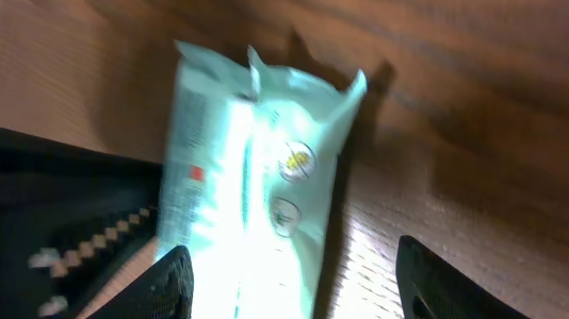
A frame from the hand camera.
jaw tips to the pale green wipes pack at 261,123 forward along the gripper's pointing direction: 3.6 cm.
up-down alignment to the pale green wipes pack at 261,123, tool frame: 3.0 cm up.
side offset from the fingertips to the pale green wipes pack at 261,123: 0.8 cm left.
